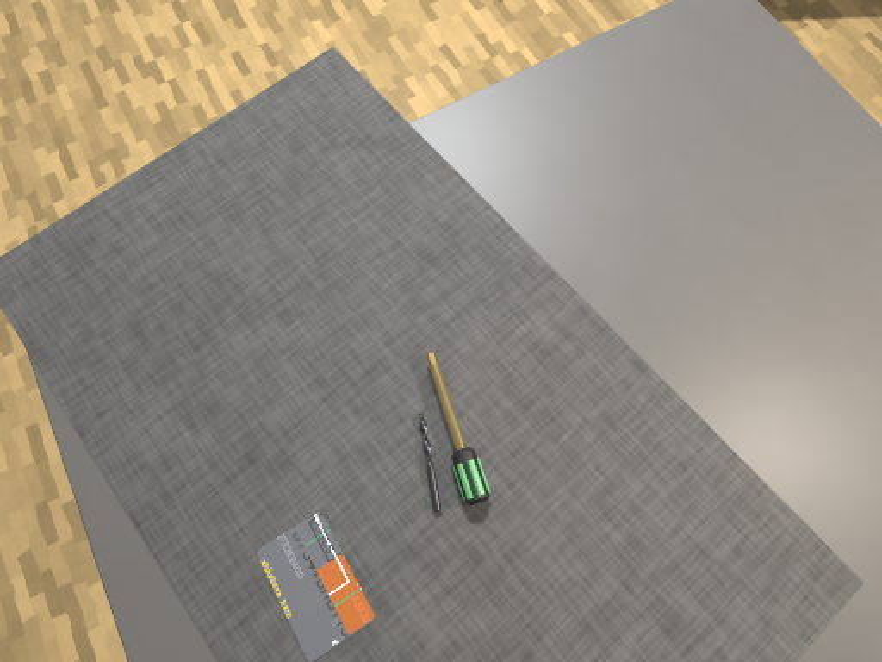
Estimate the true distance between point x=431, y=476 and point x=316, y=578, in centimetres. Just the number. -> 11
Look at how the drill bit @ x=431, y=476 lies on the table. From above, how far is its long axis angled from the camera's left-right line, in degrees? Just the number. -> 80
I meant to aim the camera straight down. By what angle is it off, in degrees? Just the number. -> 18
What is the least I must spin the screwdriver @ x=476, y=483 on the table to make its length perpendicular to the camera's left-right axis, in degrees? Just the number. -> 17
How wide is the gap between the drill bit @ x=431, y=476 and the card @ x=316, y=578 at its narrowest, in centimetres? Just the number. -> 7
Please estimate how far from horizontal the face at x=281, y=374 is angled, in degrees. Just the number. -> 0
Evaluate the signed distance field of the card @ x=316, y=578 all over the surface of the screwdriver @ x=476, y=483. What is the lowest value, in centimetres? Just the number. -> 10
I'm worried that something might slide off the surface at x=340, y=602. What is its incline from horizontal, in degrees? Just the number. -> 0
